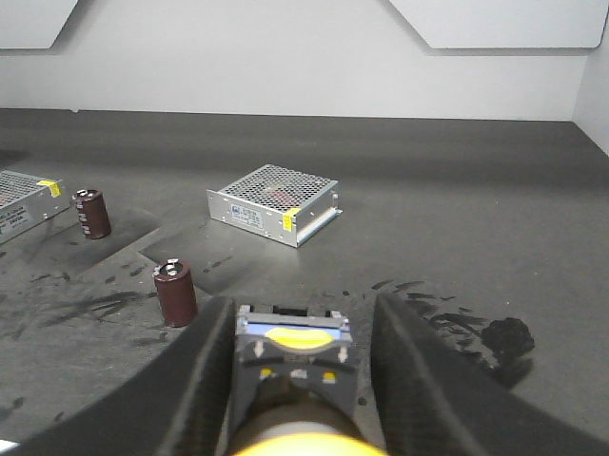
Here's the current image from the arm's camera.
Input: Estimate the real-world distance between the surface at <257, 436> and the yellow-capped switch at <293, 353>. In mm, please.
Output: 21 mm
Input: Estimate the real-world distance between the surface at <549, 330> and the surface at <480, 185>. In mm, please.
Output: 279 mm
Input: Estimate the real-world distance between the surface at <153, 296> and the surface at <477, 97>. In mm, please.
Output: 679 mm
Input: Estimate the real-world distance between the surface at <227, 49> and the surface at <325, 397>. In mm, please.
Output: 887 mm
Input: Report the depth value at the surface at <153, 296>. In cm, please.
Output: 44.5 cm
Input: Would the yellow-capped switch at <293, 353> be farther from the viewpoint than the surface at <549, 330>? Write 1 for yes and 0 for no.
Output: 0
